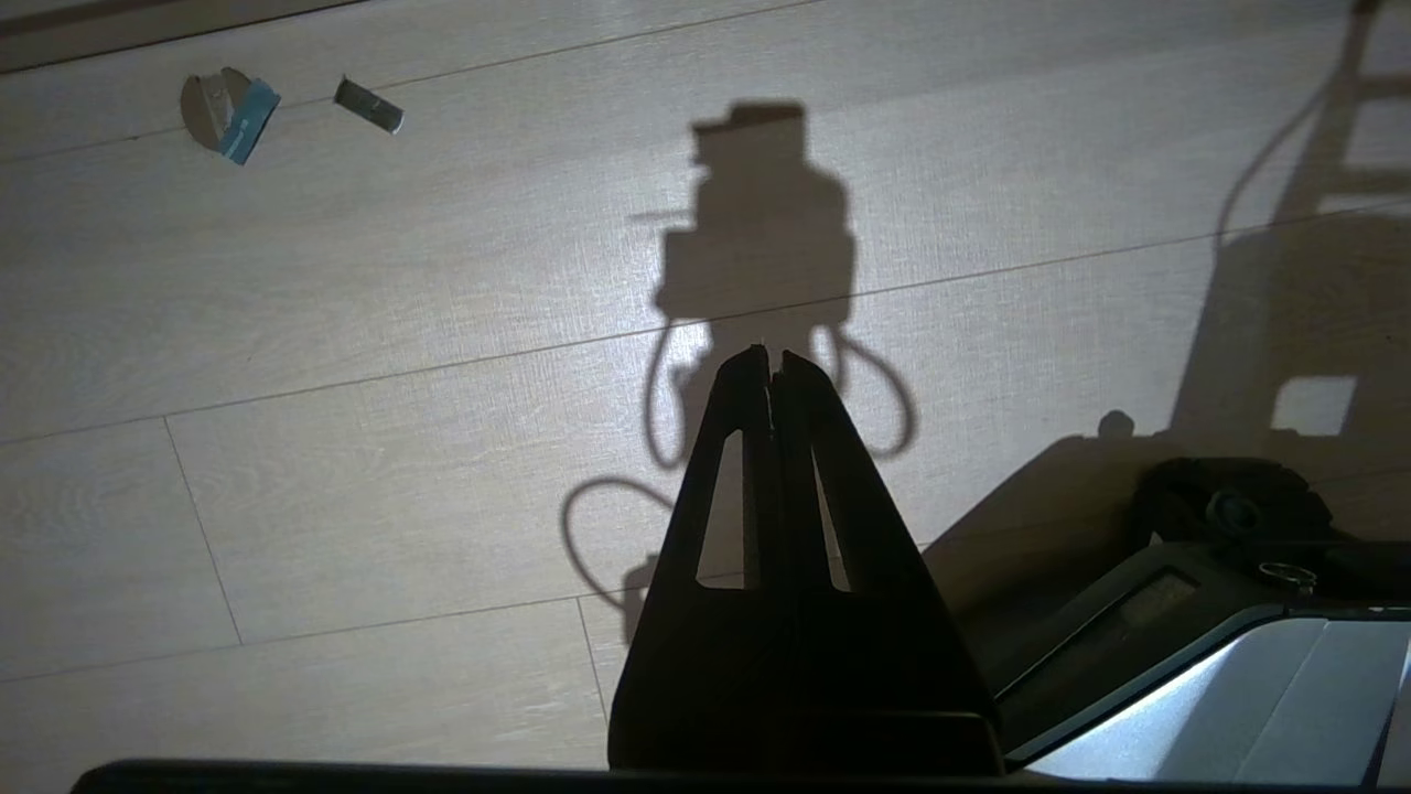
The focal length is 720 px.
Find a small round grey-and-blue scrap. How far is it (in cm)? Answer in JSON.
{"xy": [226, 110], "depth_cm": 49.5}
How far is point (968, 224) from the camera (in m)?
0.500
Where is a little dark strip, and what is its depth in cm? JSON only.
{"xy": [369, 105], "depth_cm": 49.3}
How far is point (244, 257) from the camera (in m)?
0.519
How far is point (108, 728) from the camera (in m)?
0.610
